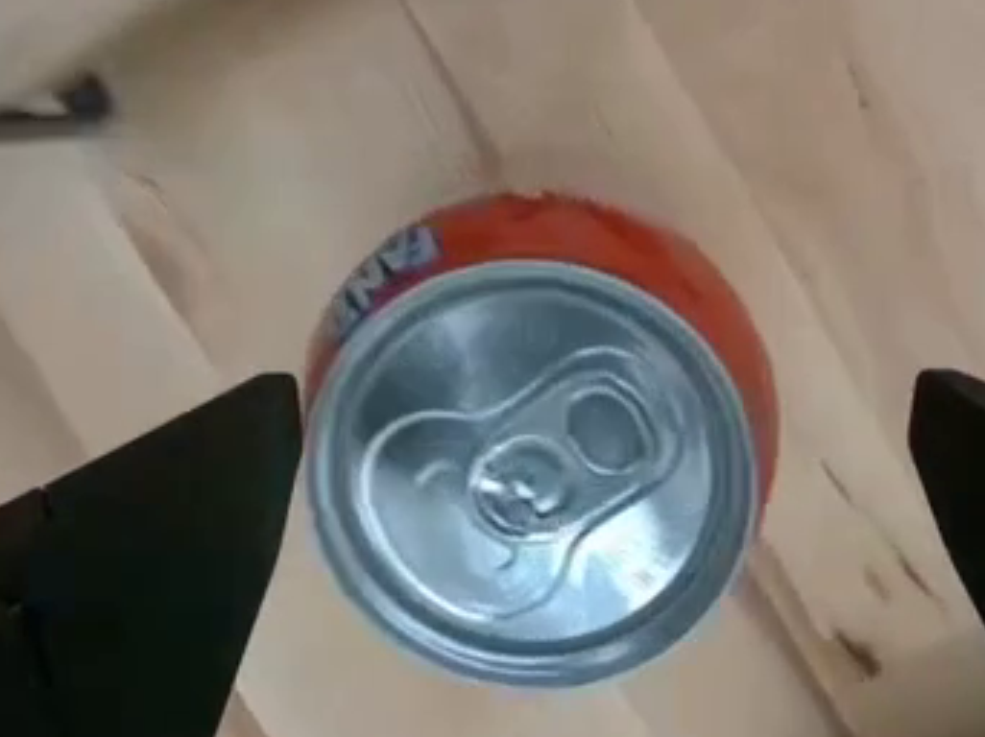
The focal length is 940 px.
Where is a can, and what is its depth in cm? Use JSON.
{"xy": [545, 441], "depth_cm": 10.8}
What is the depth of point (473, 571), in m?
0.109
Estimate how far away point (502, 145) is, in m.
0.223
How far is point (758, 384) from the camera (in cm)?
11.8
